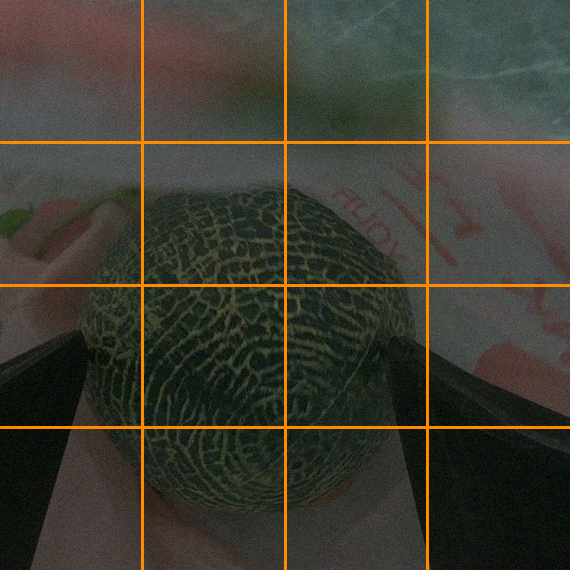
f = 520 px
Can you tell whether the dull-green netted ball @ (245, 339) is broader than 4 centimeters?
yes

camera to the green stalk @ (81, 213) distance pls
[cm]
It's roughly 28.2 centimeters from the lens.

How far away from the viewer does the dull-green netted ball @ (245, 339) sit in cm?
Looks like 13.0 centimeters.

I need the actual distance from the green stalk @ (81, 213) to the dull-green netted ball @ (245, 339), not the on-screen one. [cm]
Around 18.5 centimeters.

